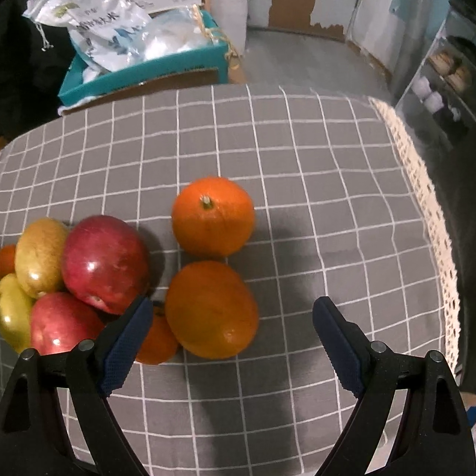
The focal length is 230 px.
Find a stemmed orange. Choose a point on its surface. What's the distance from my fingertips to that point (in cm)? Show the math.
Where the fingertips would meet: at (234, 302), depth ≈ 12.9 cm
Stemmed orange: at (213, 216), depth ≈ 15.0 cm
Ahead = object depth - fingertip depth = 15.0 - 12.9 = 2.1 cm
Right of the fingertips ≈ -1.4 cm
Down from the fingertips ≈ -5.2 cm
Total distance = √(ahead² + right² + down²) = √(2.1² + (-1.4)² + (-5.2)²) = 5.8 cm
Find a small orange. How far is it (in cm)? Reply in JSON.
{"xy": [155, 340], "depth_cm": 13.6}
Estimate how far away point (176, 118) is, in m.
0.22
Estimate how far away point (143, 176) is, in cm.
21.6
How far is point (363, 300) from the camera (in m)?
0.17
